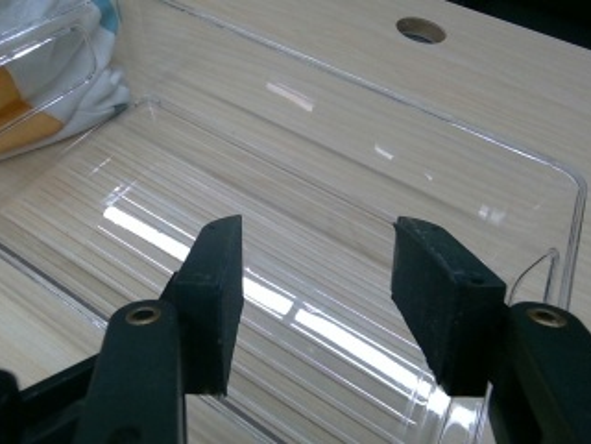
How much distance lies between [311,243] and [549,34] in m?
0.92

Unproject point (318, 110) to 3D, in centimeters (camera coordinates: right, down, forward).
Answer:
(1.7, -8.4, 30.1)

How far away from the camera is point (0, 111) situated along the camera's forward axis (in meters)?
0.21

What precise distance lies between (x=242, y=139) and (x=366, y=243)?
110 mm

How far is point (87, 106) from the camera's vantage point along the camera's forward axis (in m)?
0.25

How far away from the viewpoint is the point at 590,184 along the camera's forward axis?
29.1cm

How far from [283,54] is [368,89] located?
0.08m

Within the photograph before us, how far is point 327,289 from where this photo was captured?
0.699 feet

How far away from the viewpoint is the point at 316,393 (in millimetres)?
180

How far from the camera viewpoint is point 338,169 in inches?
10.52

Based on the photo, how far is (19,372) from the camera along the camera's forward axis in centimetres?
16.9

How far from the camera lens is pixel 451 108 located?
0.32 m

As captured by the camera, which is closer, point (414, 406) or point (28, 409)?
point (28, 409)

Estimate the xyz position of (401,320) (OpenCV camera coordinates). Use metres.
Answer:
(0.054, 0.051, 0.207)

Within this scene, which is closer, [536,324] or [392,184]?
[536,324]

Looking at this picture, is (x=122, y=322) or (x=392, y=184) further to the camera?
(x=392, y=184)

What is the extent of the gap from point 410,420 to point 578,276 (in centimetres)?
14.3

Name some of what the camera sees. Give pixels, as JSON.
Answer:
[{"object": "clear plastic bin", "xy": [484, 174]}]
